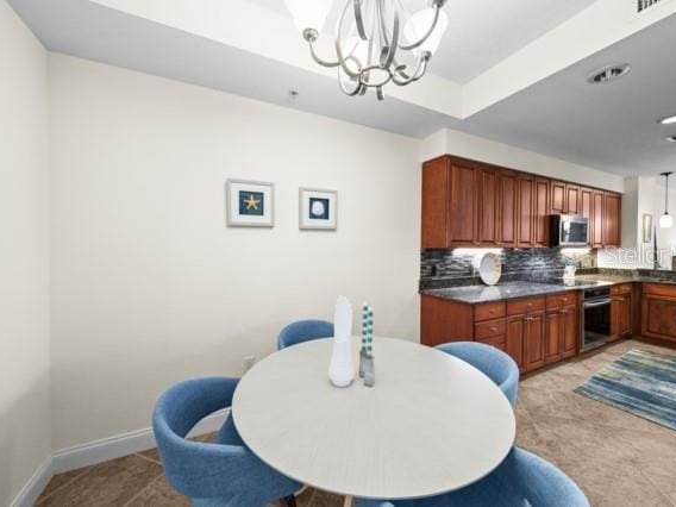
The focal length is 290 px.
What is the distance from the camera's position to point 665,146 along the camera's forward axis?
333 cm

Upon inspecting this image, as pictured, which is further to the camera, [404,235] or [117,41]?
[404,235]

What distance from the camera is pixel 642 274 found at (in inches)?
171

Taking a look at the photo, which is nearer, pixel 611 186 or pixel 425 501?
pixel 425 501

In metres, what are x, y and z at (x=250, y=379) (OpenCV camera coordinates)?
(-0.41, 0.58, 1.32)

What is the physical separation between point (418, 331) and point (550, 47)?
8.57 ft

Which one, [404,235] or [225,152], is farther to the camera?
[404,235]

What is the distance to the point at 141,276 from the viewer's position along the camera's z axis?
193 cm

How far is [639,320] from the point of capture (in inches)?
167

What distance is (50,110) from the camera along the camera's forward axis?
170cm

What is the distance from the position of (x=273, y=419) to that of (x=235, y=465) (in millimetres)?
169

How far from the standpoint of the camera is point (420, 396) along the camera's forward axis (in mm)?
1164

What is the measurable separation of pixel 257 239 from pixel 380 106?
1.51 meters

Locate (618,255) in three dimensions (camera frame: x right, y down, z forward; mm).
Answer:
(4766, 28, 4892)

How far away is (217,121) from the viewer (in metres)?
2.14

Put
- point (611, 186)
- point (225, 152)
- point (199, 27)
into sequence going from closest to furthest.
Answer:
point (199, 27) < point (225, 152) < point (611, 186)

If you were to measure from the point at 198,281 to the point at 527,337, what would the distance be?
3.19m

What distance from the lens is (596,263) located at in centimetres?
491

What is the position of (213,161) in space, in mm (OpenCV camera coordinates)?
(-935, -692, 2129)

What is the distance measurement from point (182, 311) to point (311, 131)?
5.89 feet

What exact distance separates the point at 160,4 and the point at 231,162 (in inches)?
36.7

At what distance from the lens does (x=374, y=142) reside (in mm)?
2850

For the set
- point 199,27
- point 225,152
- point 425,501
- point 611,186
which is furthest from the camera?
point 611,186
